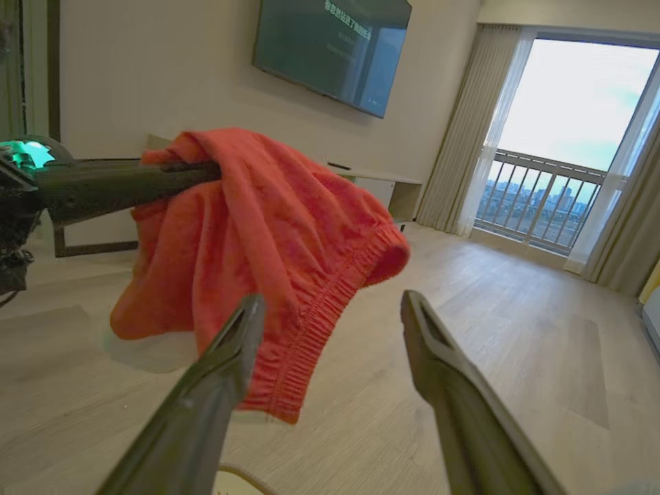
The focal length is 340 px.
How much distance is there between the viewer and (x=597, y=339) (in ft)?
5.745

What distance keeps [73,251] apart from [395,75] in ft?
7.671

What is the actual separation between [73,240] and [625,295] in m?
3.829

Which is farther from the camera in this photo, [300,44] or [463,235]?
[463,235]

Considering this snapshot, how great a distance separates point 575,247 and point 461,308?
2293mm

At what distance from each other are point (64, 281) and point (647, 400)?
215.7cm

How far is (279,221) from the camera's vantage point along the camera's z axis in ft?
0.644

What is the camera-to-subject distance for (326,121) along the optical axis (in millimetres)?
2172

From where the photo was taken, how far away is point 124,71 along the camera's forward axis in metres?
1.247

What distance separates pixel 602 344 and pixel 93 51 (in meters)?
2.536

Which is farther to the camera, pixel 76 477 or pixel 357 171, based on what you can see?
pixel 357 171

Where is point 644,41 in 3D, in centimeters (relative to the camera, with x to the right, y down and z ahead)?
(276.5, -181.3, 288.5)

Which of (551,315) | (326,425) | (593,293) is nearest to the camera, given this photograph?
(326,425)

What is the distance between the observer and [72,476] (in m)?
0.572

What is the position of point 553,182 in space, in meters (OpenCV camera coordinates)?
(2.215, -0.641, 3.377)

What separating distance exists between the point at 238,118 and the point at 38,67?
77.5 centimetres

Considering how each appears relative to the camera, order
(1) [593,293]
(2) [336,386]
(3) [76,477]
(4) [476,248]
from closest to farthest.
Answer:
(3) [76,477], (2) [336,386], (1) [593,293], (4) [476,248]

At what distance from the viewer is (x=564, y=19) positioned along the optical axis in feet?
9.758

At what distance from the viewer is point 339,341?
1.169 meters

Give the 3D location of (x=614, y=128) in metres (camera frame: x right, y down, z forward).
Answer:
(2.618, -1.092, 3.090)

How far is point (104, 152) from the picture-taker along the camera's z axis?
1.289 metres

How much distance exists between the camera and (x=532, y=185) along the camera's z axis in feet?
11.392
